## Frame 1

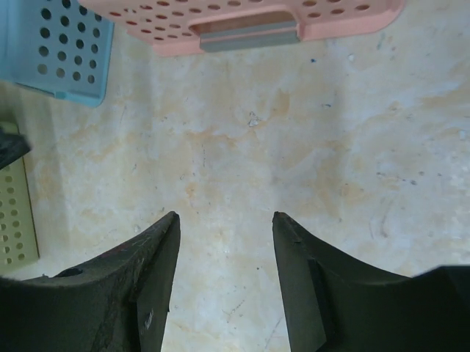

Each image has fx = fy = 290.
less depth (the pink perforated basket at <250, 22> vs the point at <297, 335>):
point at <297, 335>
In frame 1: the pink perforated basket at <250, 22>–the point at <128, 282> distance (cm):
19.2
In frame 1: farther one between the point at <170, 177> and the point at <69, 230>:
point at <69, 230>
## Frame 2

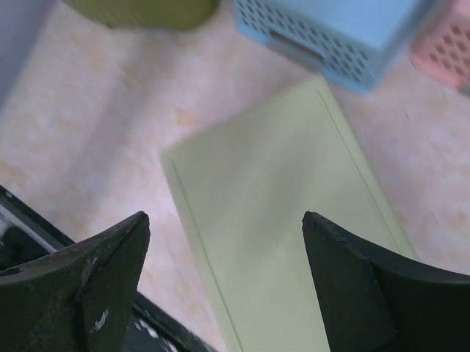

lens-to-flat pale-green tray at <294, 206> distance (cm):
26.8
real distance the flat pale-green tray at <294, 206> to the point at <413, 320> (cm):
20.7
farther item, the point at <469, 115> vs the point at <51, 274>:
point at <469, 115>
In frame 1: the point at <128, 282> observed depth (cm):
7.3
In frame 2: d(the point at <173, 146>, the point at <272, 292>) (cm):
17.9
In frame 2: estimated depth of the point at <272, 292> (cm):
26.5
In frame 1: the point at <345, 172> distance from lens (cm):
20.7
